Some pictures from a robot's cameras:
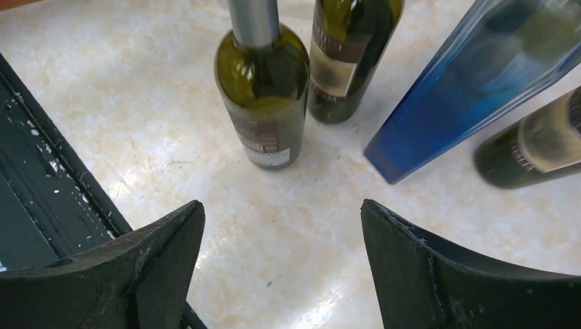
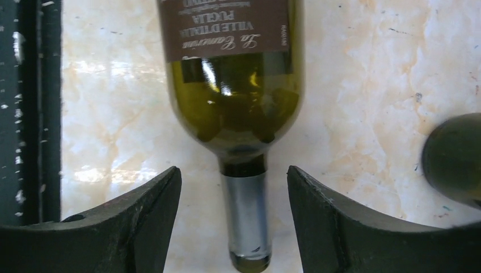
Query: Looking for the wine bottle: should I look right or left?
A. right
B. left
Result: A
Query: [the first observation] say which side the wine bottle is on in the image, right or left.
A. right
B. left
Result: A
